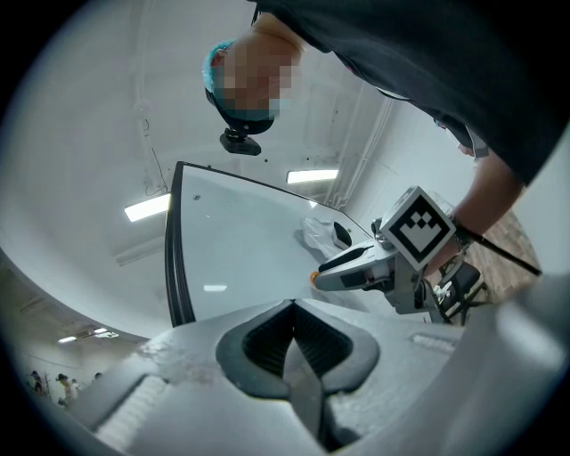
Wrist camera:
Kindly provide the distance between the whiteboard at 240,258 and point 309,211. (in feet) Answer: Roughly 1.4 feet in a straight line.
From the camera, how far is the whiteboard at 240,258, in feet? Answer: It's roughly 0.6 feet from the lens.
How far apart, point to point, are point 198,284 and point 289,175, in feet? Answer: It comes to 6.9 feet.
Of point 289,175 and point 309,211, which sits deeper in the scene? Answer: My answer is point 289,175.
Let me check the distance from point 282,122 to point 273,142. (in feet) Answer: Just about 1.3 feet.
